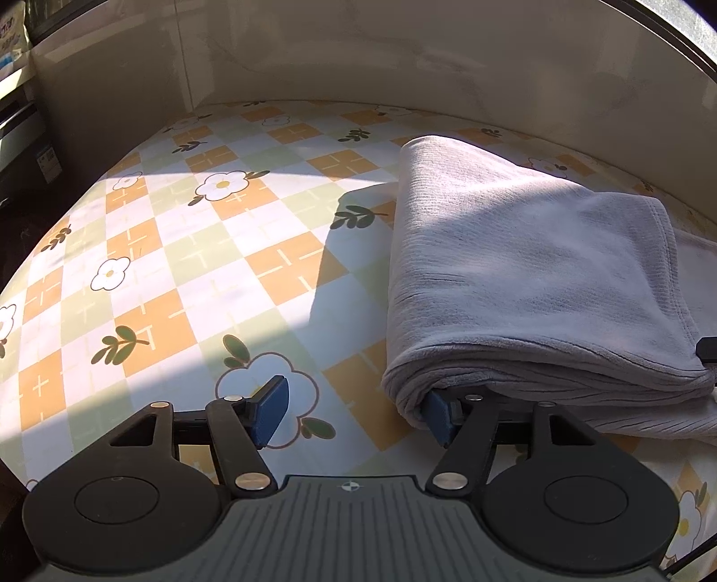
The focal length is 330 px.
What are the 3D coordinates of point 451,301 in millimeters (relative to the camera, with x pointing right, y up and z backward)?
(41, 1, -139)

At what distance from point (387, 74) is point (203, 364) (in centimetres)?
48.6

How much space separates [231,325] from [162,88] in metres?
0.604

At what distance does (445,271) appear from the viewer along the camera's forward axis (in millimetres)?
151

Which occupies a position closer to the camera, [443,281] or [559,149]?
[443,281]

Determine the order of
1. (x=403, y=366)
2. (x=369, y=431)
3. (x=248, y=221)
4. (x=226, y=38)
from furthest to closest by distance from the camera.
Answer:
1. (x=226, y=38)
2. (x=248, y=221)
3. (x=369, y=431)
4. (x=403, y=366)

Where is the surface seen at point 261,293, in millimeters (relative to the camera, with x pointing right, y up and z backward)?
(-65, 7, -228)

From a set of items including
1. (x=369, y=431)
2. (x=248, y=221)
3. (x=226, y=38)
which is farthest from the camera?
(x=226, y=38)

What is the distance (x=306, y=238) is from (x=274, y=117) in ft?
1.011

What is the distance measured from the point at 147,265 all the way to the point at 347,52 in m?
0.427

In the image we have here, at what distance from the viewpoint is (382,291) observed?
0.231m

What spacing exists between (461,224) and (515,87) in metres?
0.409

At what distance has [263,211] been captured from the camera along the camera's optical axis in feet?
0.951

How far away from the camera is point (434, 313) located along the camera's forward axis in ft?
0.444

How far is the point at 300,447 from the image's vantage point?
0.537 feet

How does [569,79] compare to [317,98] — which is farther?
[317,98]

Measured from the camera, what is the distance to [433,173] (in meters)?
0.201

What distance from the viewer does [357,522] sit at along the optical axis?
0.163 ft

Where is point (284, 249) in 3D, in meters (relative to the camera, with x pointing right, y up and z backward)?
(-0.055, 0.042, -0.256)

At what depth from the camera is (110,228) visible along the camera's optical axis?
287mm

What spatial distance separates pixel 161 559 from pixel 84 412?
203 millimetres

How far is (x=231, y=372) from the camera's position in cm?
18.9

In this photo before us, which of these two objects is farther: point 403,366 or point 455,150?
point 455,150
